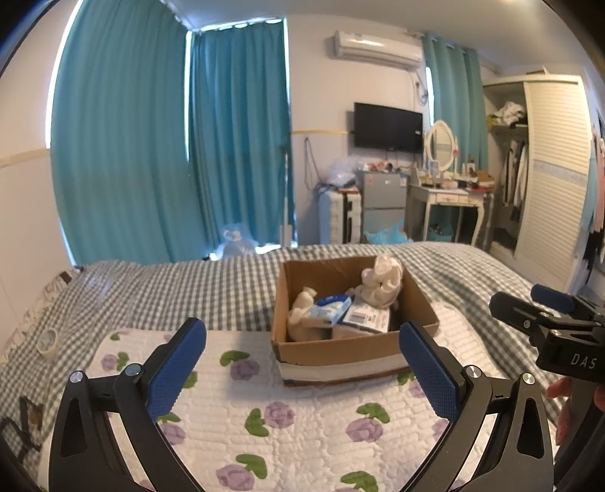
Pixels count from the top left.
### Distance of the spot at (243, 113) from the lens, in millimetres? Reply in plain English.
From the viewpoint of this photo, the spot at (243, 113) is 1800 millimetres away.

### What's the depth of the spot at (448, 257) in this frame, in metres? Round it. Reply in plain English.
From the viewpoint of this photo, the spot at (448, 257) is 0.56 metres away.

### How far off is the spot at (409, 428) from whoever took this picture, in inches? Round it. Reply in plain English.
The range from the camera to the spot at (409, 428) is 9 inches.

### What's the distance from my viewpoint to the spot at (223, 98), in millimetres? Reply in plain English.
Measured from the camera, the spot at (223, 98) is 1708 millimetres away.

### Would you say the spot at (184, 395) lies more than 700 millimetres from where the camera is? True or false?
False

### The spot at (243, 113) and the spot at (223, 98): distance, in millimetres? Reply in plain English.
The segment joining the spot at (243, 113) and the spot at (223, 98) has a length of 257 millimetres.

